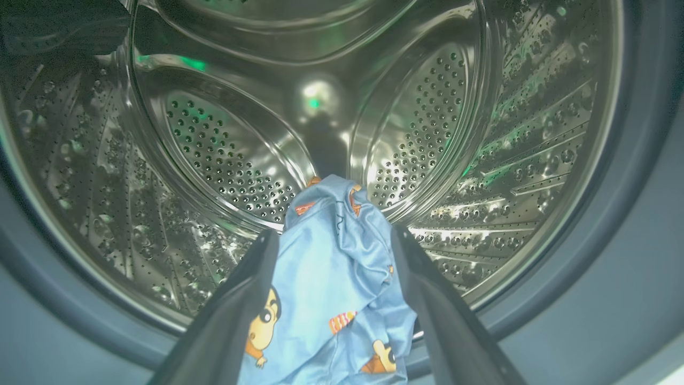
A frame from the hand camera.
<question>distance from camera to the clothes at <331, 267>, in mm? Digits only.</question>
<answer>199</answer>
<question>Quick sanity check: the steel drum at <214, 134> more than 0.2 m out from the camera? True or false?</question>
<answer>True.</answer>
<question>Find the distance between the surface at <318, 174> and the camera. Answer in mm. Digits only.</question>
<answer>428</answer>
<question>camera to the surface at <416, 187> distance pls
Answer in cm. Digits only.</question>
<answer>48.6</answer>
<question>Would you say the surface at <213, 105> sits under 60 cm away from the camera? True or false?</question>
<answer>True.</answer>
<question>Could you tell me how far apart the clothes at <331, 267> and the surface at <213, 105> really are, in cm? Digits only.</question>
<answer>31.6</answer>
